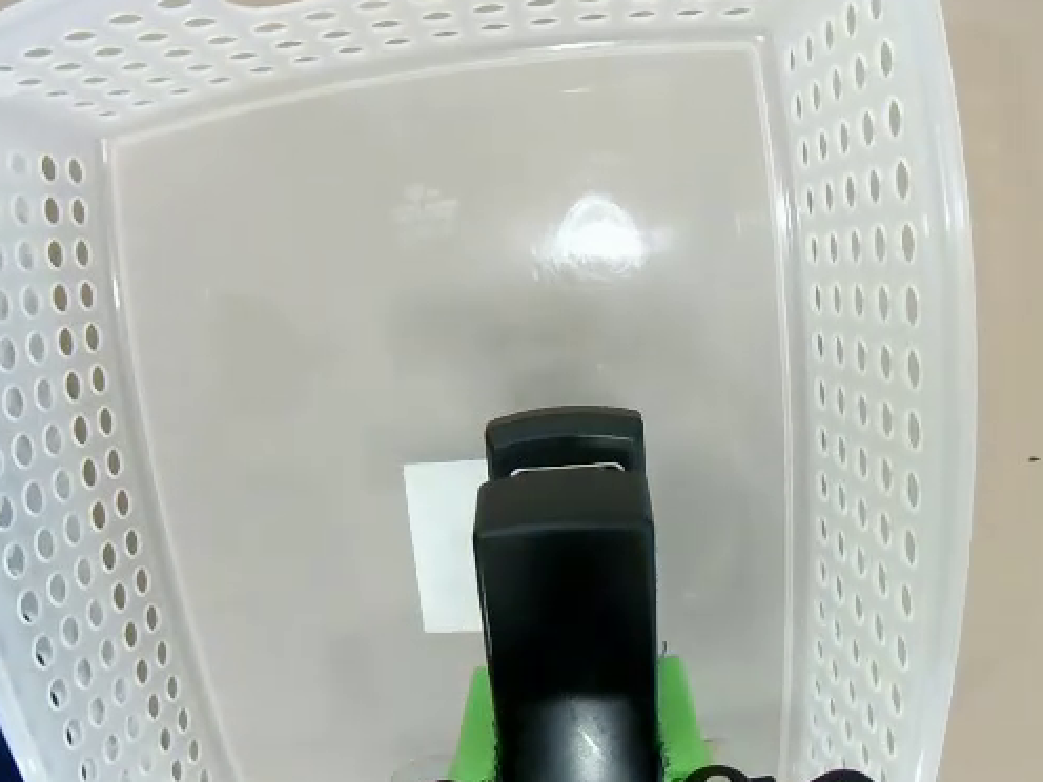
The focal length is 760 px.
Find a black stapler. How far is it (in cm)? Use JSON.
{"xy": [568, 688], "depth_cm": 12.3}
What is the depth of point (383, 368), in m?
0.206
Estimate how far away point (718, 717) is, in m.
0.232
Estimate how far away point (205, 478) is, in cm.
21.5
